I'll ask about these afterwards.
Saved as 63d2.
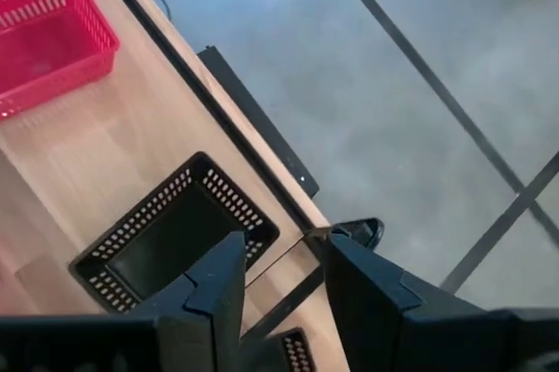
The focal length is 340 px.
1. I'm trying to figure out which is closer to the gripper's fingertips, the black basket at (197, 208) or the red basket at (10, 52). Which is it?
the black basket
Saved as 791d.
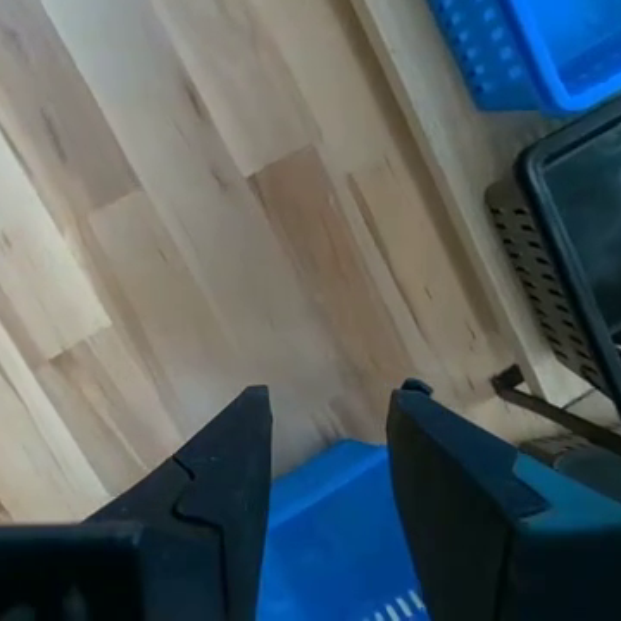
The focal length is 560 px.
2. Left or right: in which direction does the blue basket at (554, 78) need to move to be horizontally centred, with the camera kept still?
left
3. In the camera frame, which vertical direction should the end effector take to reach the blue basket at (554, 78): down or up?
up
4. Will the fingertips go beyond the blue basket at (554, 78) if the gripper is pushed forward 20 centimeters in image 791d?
yes
